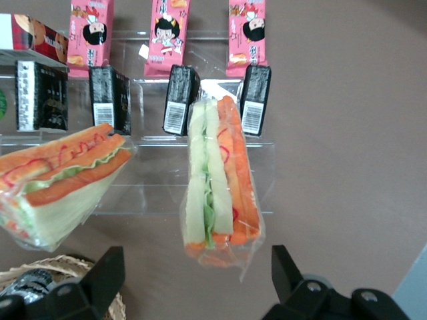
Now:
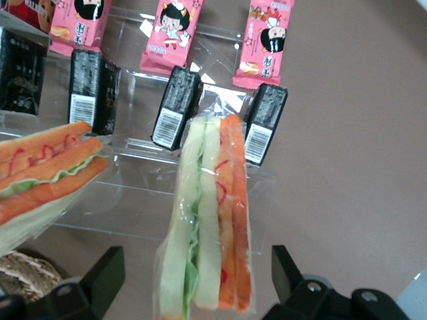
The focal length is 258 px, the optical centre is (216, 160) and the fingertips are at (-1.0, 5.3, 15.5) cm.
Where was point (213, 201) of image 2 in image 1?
[219, 160]
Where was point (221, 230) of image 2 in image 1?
[229, 180]
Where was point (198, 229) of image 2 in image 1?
[209, 182]
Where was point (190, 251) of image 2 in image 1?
[206, 197]
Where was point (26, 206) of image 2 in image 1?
[76, 185]
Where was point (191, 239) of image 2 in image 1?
[205, 189]
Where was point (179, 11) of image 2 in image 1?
[169, 22]
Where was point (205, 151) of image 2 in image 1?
[208, 126]
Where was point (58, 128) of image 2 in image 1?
[88, 129]
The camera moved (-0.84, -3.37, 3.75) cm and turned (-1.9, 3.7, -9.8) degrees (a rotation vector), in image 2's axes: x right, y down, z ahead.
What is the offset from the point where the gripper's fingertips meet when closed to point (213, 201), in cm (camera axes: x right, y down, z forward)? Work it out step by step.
Same point in image 1: (219, 160)
Lens distortion: small
Without the rotation = (219, 160) rotated by (1.9, -3.7, 9.8) degrees = (203, 151)
Shift in y = 151 - 201 = -50 px
Pixels from centre = 151 - 160 = -9 px
Depth = (focal length * move down - pixels from centre * move ahead) / shift = (258 * (-3.37) - (-9) * 3.75) / (-50) = (-869.46 - (-33.75)) / (-50) = -835.71 / (-50) = 16.7 cm
Right of the camera = (x - centre x) * depth / focal length = (213 - 216) * 16.7 / 258 = -0.2 cm
Down from the camera = (y - centre y) * depth / focal length = (201 - 160) * 16.7 / 258 = 2.7 cm
From the fingertips = (right, down, depth) - fingertips = (-0.2, 2.7, 16.7) - (-1.0, 5.3, 15.5) = (0.8, -2.6, 1.2) cm
Between the fingers? no
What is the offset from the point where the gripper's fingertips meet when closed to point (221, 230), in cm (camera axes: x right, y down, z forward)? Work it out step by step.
Same point in image 1: (229, 180)
Lens distortion: small
Without the rotation = (229, 180) rotated by (1.9, -3.7, 9.8) degrees = (210, 172)
Shift in y = 172 - 230 = -58 px
Pixels from centre = 172 - 160 = 12 px
Depth = (focal length * move down - pixels from centre * move ahead) / shift = (258 * (-3.37) - 12 * 3.75) / (-58) = (-869.46 - 45) / (-58) = -914.46 / (-58) = 15.8 cm
Right of the camera = (x - centre x) * depth / focal length = (221 - 216) * 15.8 / 258 = 0.3 cm
Down from the camera = (y - centre y) * depth / focal length = (230 - 160) * 15.8 / 258 = 4.3 cm
From the fingertips = (right, down, depth) - fingertips = (0.3, 4.3, 15.8) - (-1.0, 5.3, 15.5) = (1.3, -1.0, 0.3) cm
Between the fingers? yes
